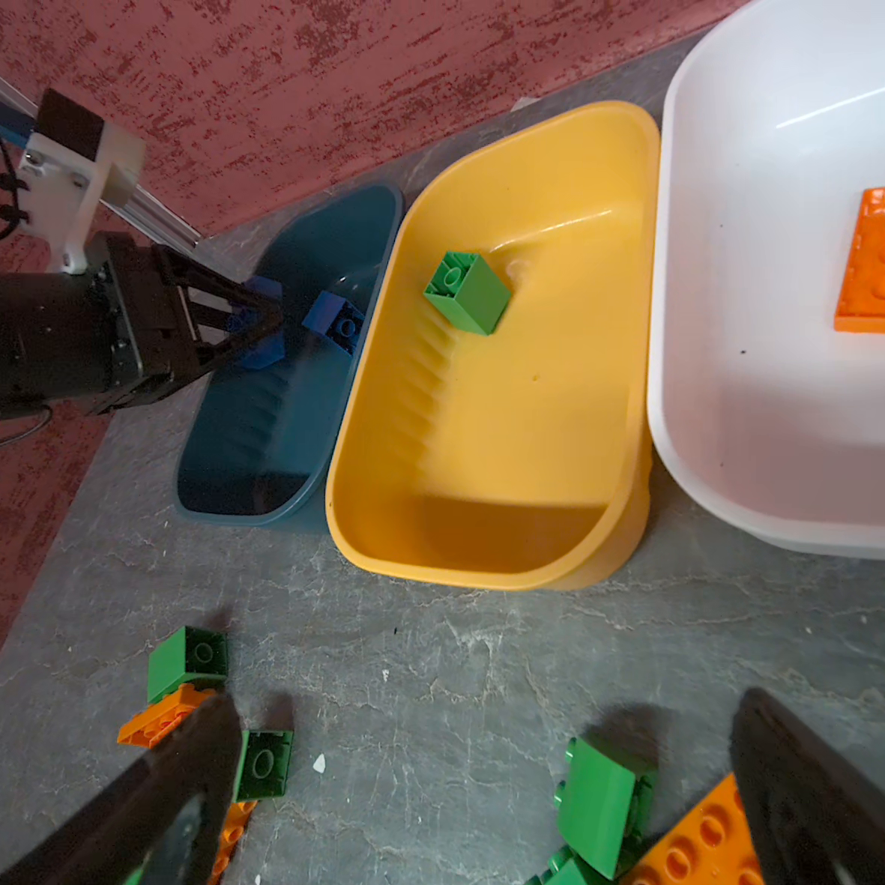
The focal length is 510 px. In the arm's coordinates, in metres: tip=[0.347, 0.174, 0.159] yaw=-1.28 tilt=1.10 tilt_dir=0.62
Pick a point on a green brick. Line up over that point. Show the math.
Green brick: pixel (604, 794)
Where the gripper would land: (669, 742)
Offset right in the image ≈ -0.019 m
Offset up in the image ≈ -0.015 m
Image right, in the arm's axes = (cos(yaw), sin(yaw)) = (cos(-1.28), sin(-1.28)) = (0.287, -0.958)
Image up, in the arm's axes = (-sin(yaw), cos(yaw)) = (0.958, 0.287)
Move = offset right × image right + offset up × image up = -0.019 × (0.287, -0.958) + (-0.015) × (0.958, 0.287) = (-0.020, 0.014) m
New position = tip + move = (0.347, 0.174) + (-0.020, 0.014) = (0.327, 0.188) m
Distance to move = √((-0.020)² + 0.014²) = 0.024 m
Lined up to begin with (within 0.02 m)? 0.024 ≥ 0.02, so no
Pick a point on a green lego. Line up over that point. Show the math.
Green lego: pixel (469, 294)
Where the gripper would land: (669, 742)
Offset right in the image ≈ -0.064 m
Offset up in the image ≈ 0.223 m
Image right, in the arm's axes = (cos(yaw), sin(yaw)) = (cos(-1.28), sin(-1.28)) = (0.287, -0.958)
Image up, in the arm's axes = (-sin(yaw), cos(yaw)) = (0.958, 0.287)
Move = offset right × image right + offset up × image up = -0.064 × (0.287, -0.958) + 0.223 × (0.958, 0.287) = (0.195, 0.125) m
New position = tip + move = (0.347, 0.174) + (0.195, 0.125) = (0.542, 0.299) m
Distance to move = √(0.195² + 0.125²) = 0.232 m
Lined up to begin with (within 0.02 m)? 0.232 ≥ 0.02, so no
